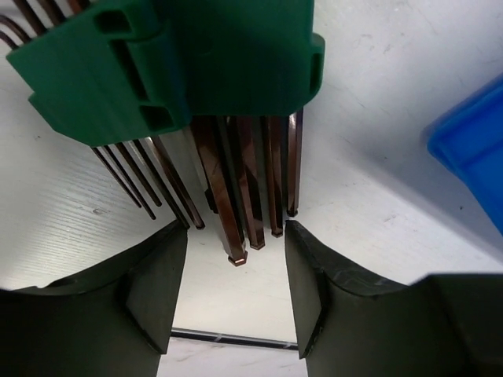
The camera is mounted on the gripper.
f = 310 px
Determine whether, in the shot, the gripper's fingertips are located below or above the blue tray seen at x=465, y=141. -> below
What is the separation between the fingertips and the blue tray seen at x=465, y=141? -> 4 inches
